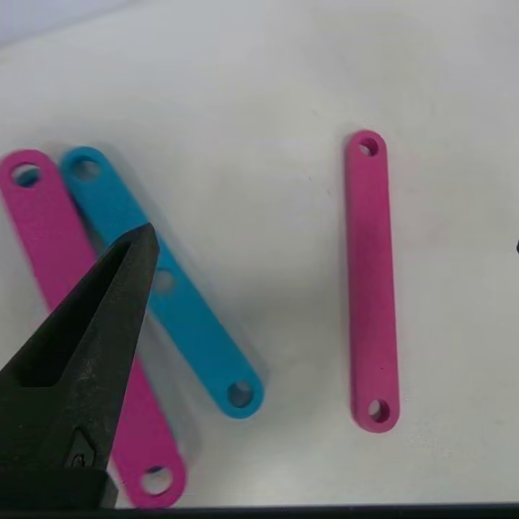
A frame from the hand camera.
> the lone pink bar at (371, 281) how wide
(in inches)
0.8 in
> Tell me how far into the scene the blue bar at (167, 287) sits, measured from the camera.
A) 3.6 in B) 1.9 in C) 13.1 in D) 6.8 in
D)
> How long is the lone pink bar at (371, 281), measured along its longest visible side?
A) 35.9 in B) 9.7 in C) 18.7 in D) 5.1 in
D)
